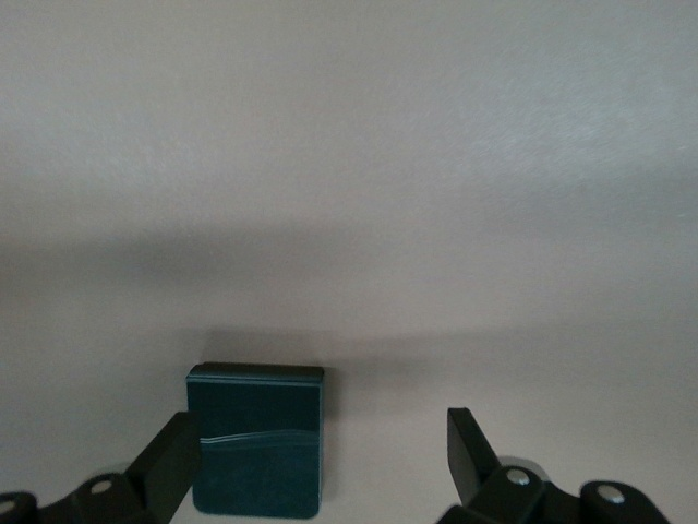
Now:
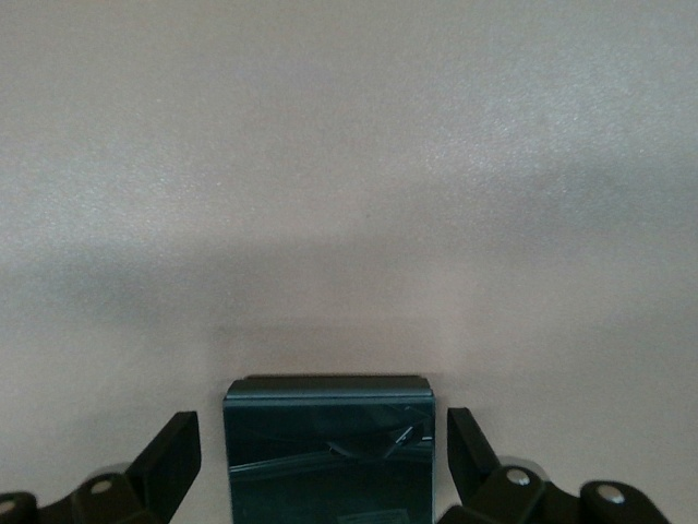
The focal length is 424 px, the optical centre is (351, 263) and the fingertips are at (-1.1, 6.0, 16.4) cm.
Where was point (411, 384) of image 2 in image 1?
[310, 373]
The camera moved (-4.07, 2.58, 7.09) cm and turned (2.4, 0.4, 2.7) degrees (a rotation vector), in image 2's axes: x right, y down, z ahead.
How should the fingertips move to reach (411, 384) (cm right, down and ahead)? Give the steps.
In image 1: (310, 373)
Lens distortion: small
With the camera's turn undone = (310, 373) rotated by (-2.4, -0.4, -2.7) degrees = (312, 394)
Disparity in x = 312 - 411 = -99 px
Pixels from centre = 312 - 351 = -39 px
Depth = (focal length * move right - pixels from centre * move ahead) / disparity = (424 * (-4.07) - (-39) * 7.09) / (-99) = (-1725.68 - (-276.51)) / (-99) = -1449.17 / (-99) = 14.6 cm
Right of the camera = (x - centre x) * depth / focal length = (411 - 351) * 14.6 / 424 = 2.1 cm
Down from the camera = (y - centre y) * depth / focal length = (384 - 263) * 14.6 / 424 = 4.2 cm
Offset = (right, down, depth) - fingertips = (2.1, 4.2, 14.6) - (-1.1, 6.0, 16.4) = (3.2, -1.8, -1.8) cm
Between the fingers? no
